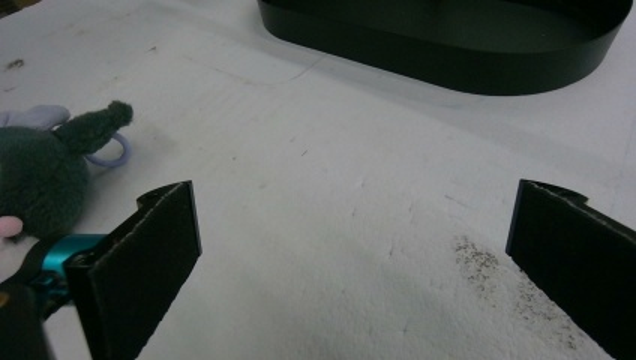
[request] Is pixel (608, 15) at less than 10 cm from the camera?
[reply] no
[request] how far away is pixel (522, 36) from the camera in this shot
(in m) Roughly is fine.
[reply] 0.24 m
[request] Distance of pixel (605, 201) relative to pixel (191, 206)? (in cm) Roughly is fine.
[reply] 18 cm
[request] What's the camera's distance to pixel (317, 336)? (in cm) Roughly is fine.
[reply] 13 cm
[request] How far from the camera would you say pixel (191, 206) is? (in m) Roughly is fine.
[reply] 0.09 m
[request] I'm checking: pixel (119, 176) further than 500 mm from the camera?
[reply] no
